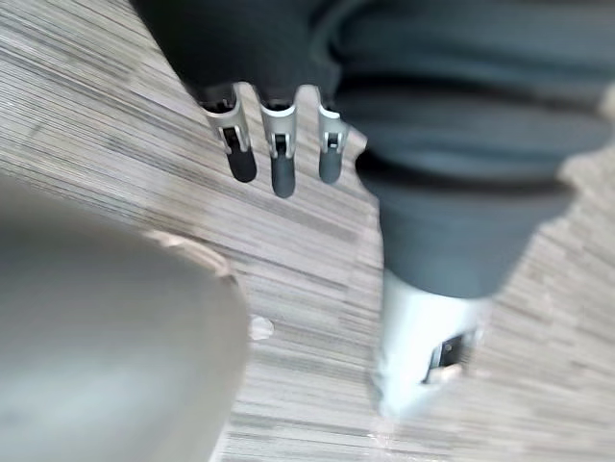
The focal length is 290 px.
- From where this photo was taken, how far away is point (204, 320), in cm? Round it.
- 17 centimeters
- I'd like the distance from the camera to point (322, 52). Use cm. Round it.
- 6 centimeters
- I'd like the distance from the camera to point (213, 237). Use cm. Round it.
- 56 centimeters
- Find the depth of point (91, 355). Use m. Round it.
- 0.10 meters
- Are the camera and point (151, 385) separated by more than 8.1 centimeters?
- yes
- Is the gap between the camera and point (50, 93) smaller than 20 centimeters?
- no
